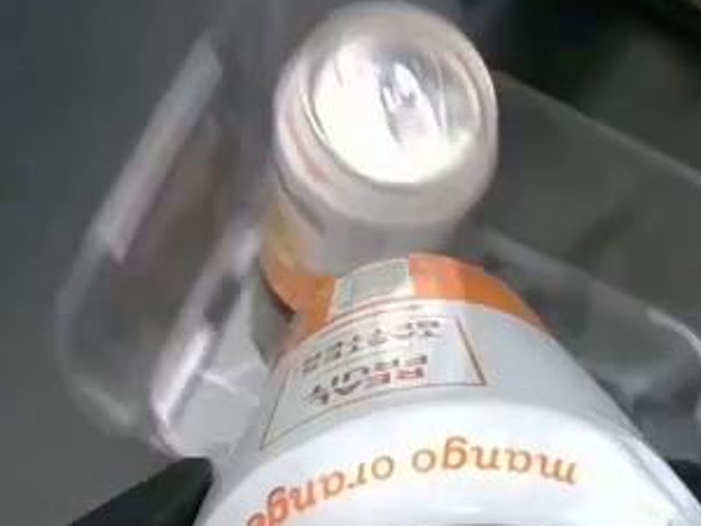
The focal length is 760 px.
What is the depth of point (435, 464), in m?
0.07
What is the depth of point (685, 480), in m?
0.10
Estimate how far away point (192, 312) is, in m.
0.32
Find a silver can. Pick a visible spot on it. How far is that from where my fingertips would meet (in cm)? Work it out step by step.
Where the fingertips would meet: at (448, 500), depth ≈ 11.0 cm
Silver can: at (384, 101), depth ≈ 21.2 cm
Forward = object depth - fingertip depth = 21.2 - 11.0 = 10.2 cm
Right of the fingertips ≈ -0.8 cm
Down from the fingertips ≈ -9.4 cm
Total distance = √(forward² + right² + down²) = √(10.2² + (-0.8)² + (-9.4)²) = 13.9 cm
